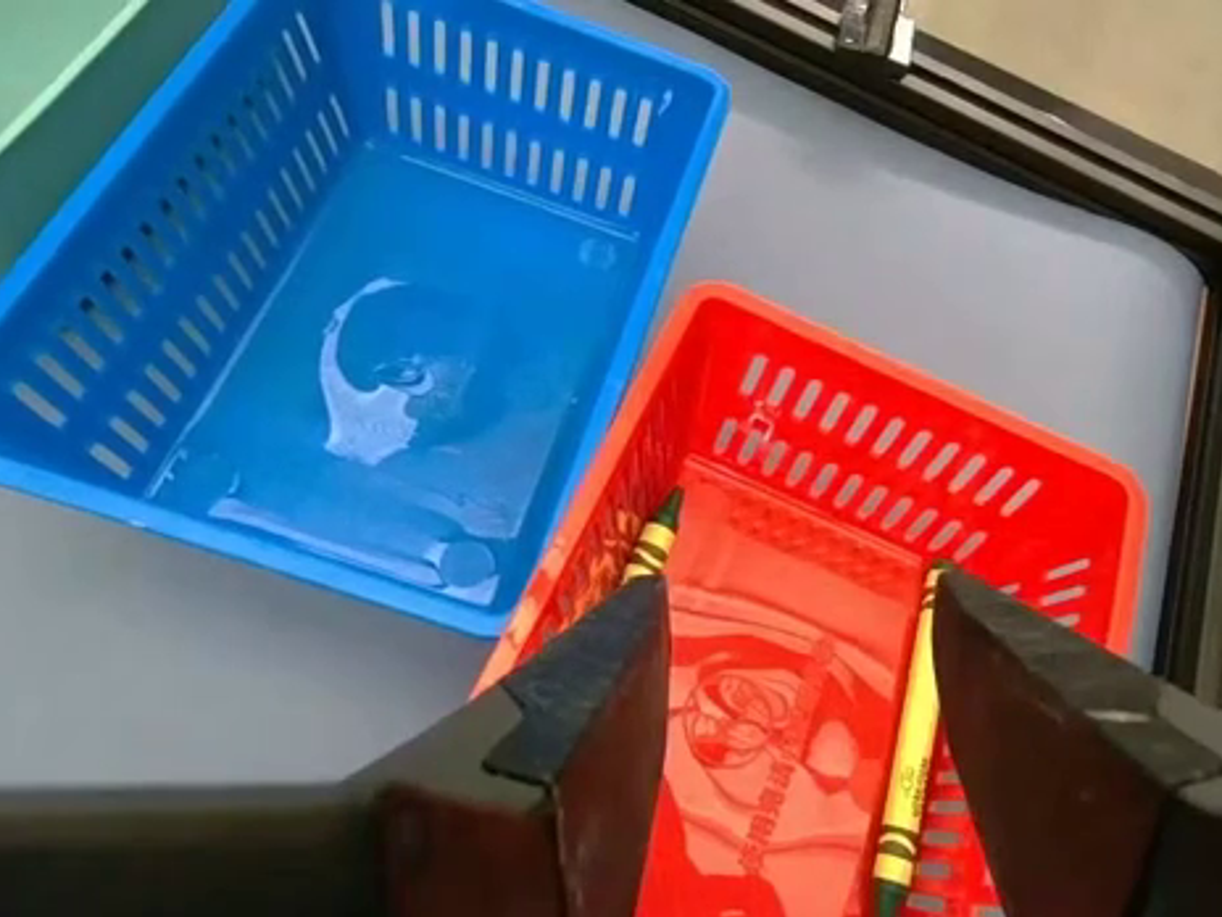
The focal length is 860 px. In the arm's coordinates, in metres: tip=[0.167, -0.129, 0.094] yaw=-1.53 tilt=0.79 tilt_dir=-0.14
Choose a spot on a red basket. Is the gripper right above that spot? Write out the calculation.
Red basket: at (851, 472)
Spot straight below the gripper: (694, 724)
Offset right in the image ≈ 0.035 m
Offset up in the image ≈ 0.060 m
Image right, in the arm's axes = (cos(yaw), sin(yaw)) = (cos(-1.53), sin(-1.53)) = (0.041, -0.999)
Image up, in the arm's axes = (-sin(yaw), cos(yaw)) = (0.999, 0.041)
Move = offset right * image right + offset up * image up = 0.035 * (0.041, -0.999) + 0.060 * (0.999, 0.041) = (0.061, -0.033) m
Goal = tip + move = (0.167, -0.129) + (0.061, -0.033) = (0.228, -0.162) m
Distance to move = sqrt(0.061^2 + (-0.033)^2) = 0.069 m
Lined up (within 0.02 m)? 0.069 >= 0.02, so no
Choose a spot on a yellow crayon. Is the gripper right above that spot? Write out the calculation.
Yellow crayon: at (917, 728)
Spot straight below the gripper: (694, 724)
Offset right in the image ≈ 0.054 m
Offset up in the image ≈ 0.000 m
Image right, in the arm's axes = (cos(yaw), sin(yaw)) = (cos(-1.53), sin(-1.53)) = (0.041, -0.999)
Image up, in the arm's axes = (-sin(yaw), cos(yaw)) = (0.999, 0.041)
Move = offset right * image right + offset up * image up = 0.054 * (0.041, -0.999) + 0.000 * (0.999, 0.041) = (0.002, -0.054) m
Goal = tip + move = (0.167, -0.129) + (0.002, -0.054) = (0.169, -0.183) m
Distance to move = sqrt(0.002^2 + (-0.054)^2) = 0.054 m
Lined up (within 0.02 m)? 0.054 >= 0.02, so no
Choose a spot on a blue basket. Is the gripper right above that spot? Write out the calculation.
Blue basket: at (291, 359)
Spot straight below the gripper: (694, 724)
Offset right in the image ≈ -0.109 m
Offset up in the image ≈ 0.086 m
Image right, in the arm's axes = (cos(yaw), sin(yaw)) = (cos(-1.53), sin(-1.53)) = (0.041, -0.999)
Image up, in the arm's axes = (-sin(yaw), cos(yaw)) = (0.999, 0.041)
Move = offset right * image right + offset up * image up = -0.109 * (0.041, -0.999) + 0.086 * (0.999, 0.041) = (0.081, 0.112) m
Goal = tip + move = (0.167, -0.129) + (0.081, 0.112) = (0.248, -0.017) m
Distance to move = sqrt(0.081^2 + 0.112^2) = 0.138 m
Lined up (within 0.02 m)? 0.138 >= 0.02, so no
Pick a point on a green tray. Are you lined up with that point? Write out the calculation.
Green tray: at (43, 119)
Spot straight below the gripper: (694, 724)
Offset right in the image ≈ -0.142 m
Offset up in the image ≈ 0.104 m
Image right, in the arm's axes = (cos(yaw), sin(yaw)) = (cos(-1.53), sin(-1.53)) = (0.041, -0.999)
Image up, in the arm's axes = (-sin(yaw), cos(yaw)) = (0.999, 0.041)
Move = offset right * image right + offset up * image up = -0.142 * (0.041, -0.999) + 0.104 * (0.999, 0.041) = (0.098, 0.146) m
Goal = tip + move = (0.167, -0.129) + (0.098, 0.146) = (0.265, 0.017) m
Distance to move = sqrt(0.098^2 + 0.146^2) = 0.176 m
Lined up (within 0.02 m)? 0.176 >= 0.02, so no
